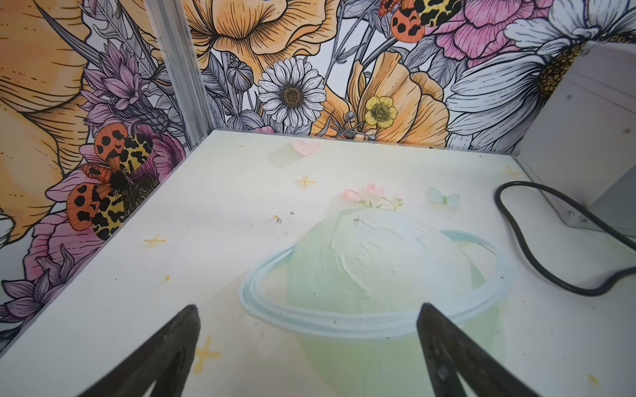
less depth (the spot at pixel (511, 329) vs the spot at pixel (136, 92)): the spot at pixel (511, 329)
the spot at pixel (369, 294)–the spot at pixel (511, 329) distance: 0.12 meters
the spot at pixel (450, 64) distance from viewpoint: 0.35 meters
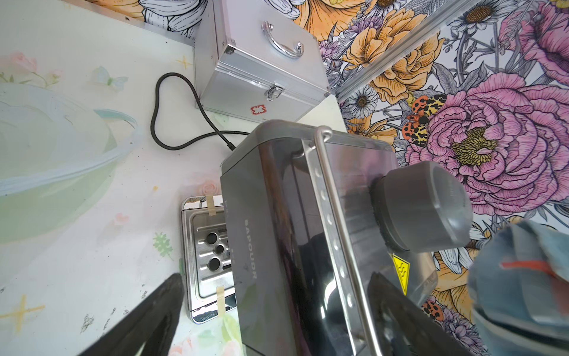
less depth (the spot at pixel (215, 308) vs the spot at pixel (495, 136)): the spot at pixel (215, 308)
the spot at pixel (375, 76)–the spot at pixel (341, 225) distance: 0.80 meters
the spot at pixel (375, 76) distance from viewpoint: 0.76 meters
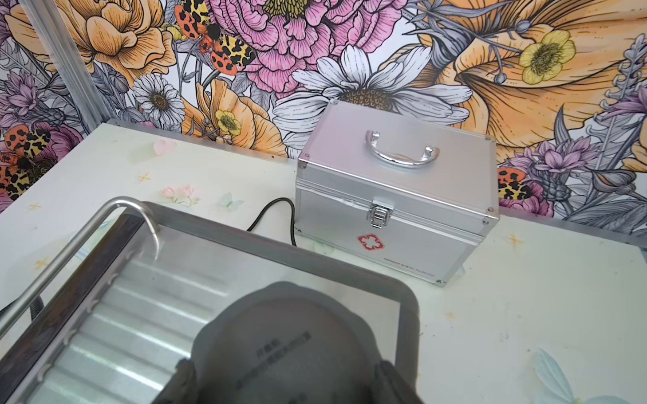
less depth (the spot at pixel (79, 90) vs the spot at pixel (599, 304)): the spot at pixel (599, 304)
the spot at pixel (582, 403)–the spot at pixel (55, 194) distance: 0.89 meters
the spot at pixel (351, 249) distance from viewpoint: 0.50 meters
